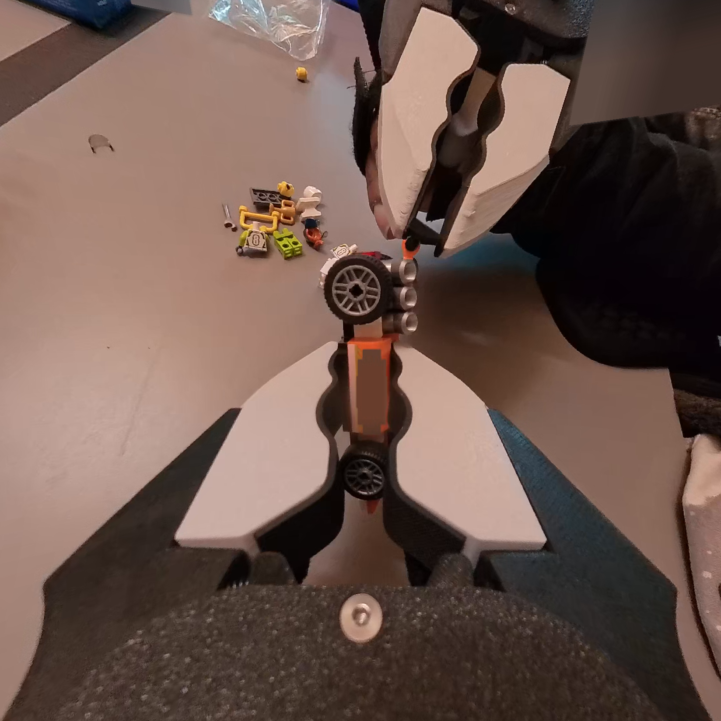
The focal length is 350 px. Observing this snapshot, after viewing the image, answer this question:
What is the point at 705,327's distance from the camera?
31.0cm

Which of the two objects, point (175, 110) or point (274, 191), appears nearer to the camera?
point (274, 191)

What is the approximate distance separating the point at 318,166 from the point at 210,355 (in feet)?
0.702

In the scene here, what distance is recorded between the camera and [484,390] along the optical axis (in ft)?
0.829

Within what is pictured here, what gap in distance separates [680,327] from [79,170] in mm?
496

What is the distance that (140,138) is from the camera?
0.296 meters

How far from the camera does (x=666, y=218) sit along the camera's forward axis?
0.856 feet

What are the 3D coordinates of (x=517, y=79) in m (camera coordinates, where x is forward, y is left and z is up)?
(0.139, -0.060, 0.107)

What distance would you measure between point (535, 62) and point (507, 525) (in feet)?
0.586

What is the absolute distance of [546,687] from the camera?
1.61 inches

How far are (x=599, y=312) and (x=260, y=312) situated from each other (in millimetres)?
273

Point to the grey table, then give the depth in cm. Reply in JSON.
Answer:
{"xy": [83, 364], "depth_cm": 19.9}

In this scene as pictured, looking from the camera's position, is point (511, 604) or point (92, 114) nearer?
point (511, 604)

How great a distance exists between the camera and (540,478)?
0.074 meters

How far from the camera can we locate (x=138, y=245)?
246 mm

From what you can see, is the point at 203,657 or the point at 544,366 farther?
the point at 544,366

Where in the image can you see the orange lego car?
(367, 391)

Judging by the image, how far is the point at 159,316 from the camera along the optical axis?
0.734ft

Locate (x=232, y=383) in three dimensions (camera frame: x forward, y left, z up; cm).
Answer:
(21.3, 7.7, -1.5)
